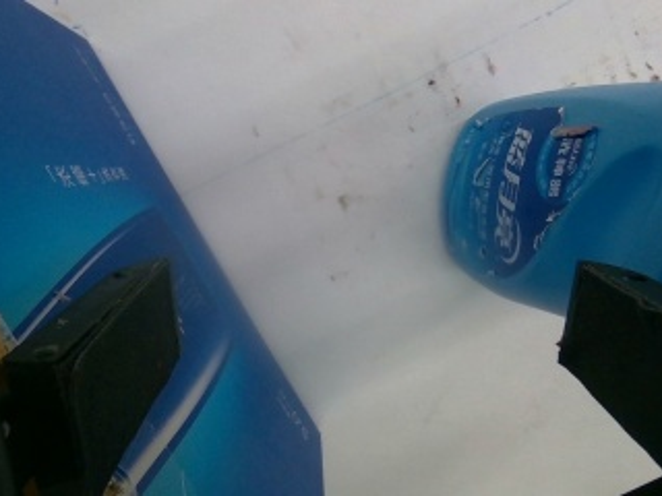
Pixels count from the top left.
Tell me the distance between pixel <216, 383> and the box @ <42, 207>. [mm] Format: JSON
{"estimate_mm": 83}
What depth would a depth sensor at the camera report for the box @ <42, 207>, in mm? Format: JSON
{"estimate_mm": 108}
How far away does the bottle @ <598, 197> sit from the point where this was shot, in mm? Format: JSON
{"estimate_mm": 122}
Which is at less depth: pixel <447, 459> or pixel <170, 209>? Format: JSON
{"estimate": "pixel <170, 209>"}
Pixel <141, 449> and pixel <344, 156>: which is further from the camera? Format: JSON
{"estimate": "pixel <344, 156>"}
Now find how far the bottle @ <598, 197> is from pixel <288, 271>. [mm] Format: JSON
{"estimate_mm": 160}
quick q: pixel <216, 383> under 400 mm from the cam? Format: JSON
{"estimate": true}
